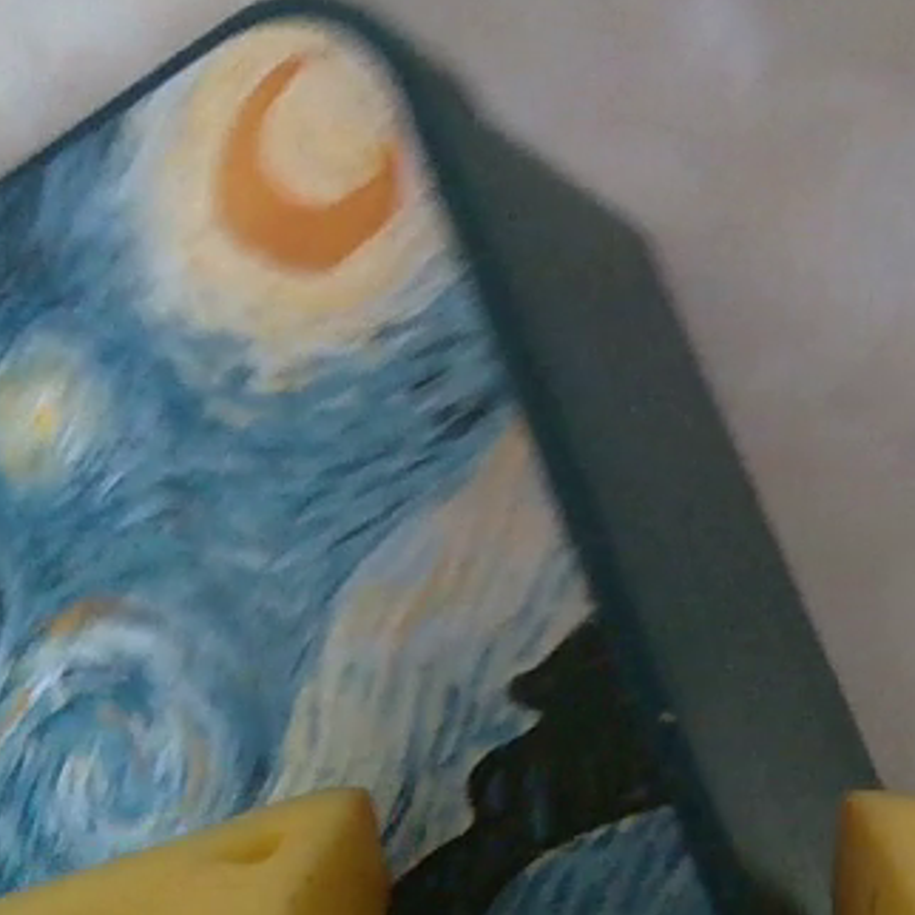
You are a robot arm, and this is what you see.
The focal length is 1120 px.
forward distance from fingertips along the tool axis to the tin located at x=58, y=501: 2.4 centimeters
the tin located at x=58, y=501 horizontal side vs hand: left
